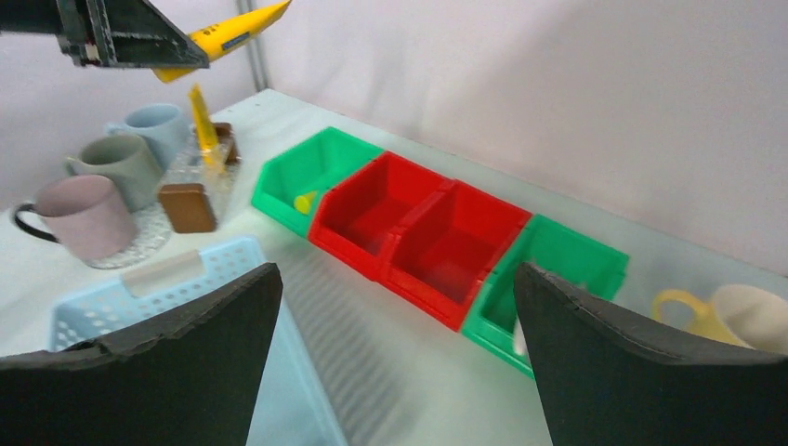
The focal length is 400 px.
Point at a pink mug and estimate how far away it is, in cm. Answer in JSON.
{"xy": [88, 236], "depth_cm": 50.8}
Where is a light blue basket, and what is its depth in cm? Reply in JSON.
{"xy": [294, 420], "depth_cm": 39.4}
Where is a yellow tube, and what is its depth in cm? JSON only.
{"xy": [222, 37], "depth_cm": 36.3}
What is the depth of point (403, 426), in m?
0.395
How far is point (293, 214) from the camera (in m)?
0.559
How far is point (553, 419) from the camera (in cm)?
11.1
